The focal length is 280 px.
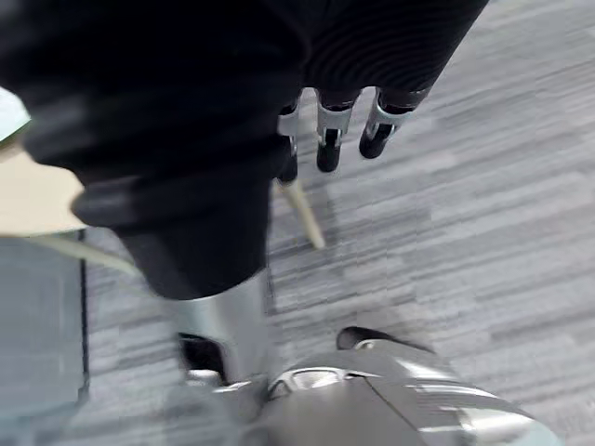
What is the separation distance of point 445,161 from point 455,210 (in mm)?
120

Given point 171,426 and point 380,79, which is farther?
point 171,426

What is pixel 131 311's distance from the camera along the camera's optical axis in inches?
27.66

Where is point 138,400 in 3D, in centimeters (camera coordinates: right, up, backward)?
(-34.3, -37.8, -63.3)

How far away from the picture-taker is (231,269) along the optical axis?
0.084m

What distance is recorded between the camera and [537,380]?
1.617 feet

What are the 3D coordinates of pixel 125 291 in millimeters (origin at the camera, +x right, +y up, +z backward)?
(-424, -150, -723)

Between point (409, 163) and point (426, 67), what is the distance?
0.627 metres

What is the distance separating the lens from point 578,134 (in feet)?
1.946

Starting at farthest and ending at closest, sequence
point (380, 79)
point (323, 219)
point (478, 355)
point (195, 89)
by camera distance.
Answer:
point (323, 219)
point (478, 355)
point (380, 79)
point (195, 89)

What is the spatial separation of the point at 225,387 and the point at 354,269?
0.527m

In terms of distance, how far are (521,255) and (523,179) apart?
6.51 inches

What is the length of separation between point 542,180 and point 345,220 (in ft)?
1.361

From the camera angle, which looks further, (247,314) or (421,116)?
(421,116)

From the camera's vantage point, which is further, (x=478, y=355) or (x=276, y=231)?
(x=276, y=231)

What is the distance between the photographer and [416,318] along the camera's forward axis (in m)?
0.566

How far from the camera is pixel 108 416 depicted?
63.2 cm

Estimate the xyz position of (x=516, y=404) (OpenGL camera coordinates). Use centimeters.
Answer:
(39.9, -30.4, -49.0)

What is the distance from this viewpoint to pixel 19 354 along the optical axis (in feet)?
1.581

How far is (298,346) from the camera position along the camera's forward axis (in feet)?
1.959

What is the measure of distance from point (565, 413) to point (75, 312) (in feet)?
3.211

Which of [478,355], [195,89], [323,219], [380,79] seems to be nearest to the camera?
[195,89]

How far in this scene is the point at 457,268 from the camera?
0.576 metres
